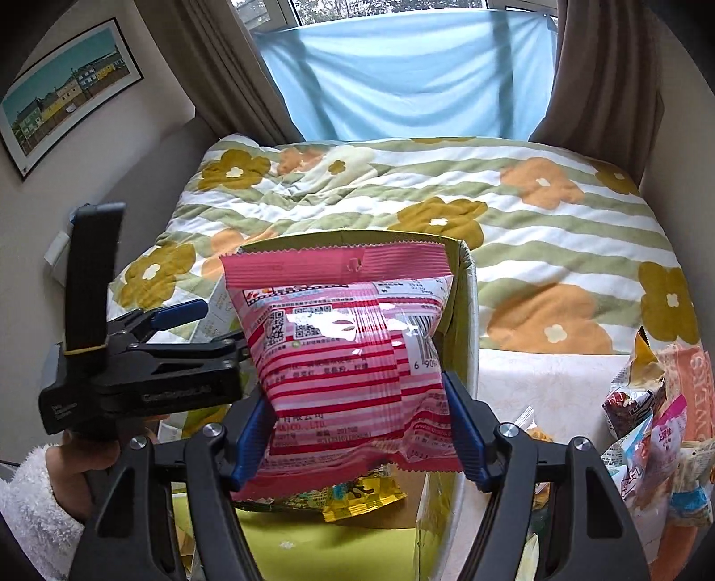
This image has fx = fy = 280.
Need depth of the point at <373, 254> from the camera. 12.4 cm.
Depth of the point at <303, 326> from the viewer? 10.1 cm.
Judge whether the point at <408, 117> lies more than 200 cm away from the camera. No.
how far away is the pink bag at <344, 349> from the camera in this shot 9.8 cm.
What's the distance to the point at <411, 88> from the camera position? 92.2 cm.
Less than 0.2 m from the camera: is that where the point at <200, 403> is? Yes.
